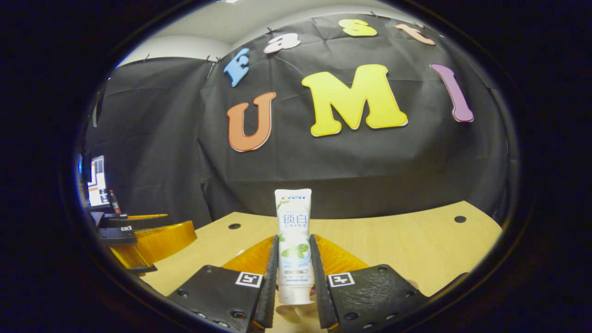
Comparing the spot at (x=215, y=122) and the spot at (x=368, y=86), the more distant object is the spot at (x=215, y=122).
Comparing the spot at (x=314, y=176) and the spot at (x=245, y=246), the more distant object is the spot at (x=314, y=176).
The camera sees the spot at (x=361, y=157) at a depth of 47.0cm.
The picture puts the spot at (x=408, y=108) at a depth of 36.0cm.
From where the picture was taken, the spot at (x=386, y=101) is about 39.8cm away.
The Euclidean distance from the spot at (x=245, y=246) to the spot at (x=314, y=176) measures 36.8cm.
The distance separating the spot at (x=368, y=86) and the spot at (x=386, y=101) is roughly 9.8cm.
